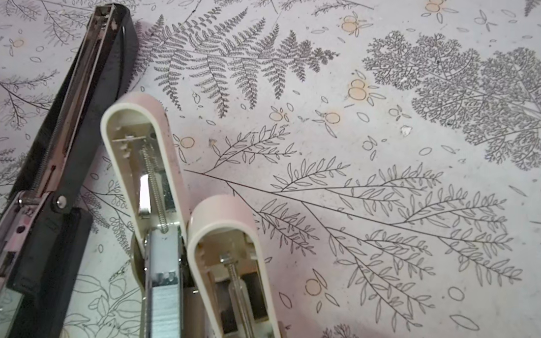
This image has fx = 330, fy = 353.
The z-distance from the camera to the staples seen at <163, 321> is 0.129 m.
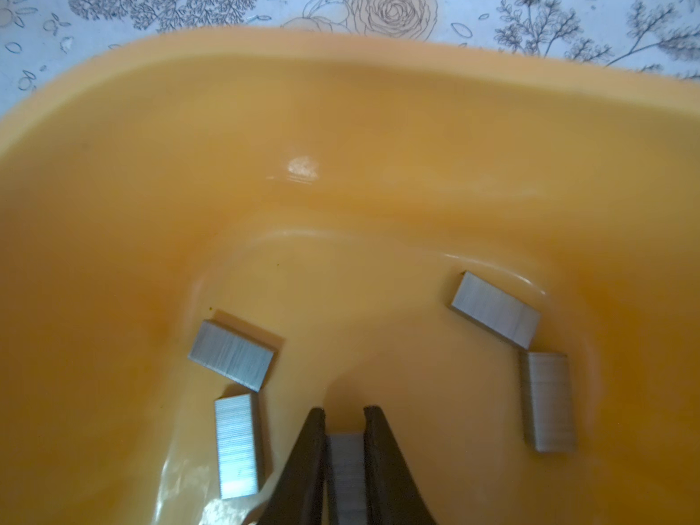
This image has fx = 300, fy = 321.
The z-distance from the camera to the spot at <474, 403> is 0.099 m.
